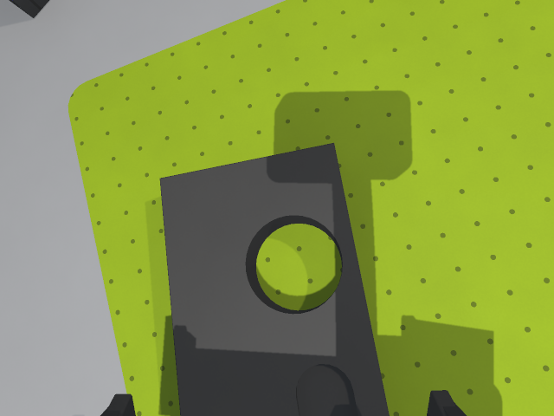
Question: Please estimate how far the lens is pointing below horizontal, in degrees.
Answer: Approximately 75°

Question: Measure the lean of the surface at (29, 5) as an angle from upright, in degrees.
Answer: Approximately 0°

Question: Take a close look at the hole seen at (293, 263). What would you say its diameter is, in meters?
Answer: Approximately 0.042 m

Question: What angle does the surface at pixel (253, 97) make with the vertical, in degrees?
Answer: Approximately 90°

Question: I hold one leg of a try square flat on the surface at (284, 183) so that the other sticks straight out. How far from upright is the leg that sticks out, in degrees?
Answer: Approximately 0°

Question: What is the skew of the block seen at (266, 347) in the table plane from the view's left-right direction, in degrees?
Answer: Approximately 81°

